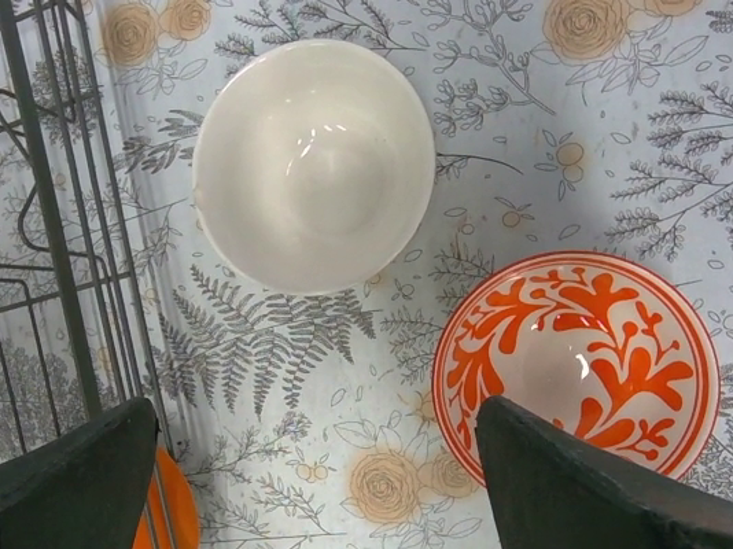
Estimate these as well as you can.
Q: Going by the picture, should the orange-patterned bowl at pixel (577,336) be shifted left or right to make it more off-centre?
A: right
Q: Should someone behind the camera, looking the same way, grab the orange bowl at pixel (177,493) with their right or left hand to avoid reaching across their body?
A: left
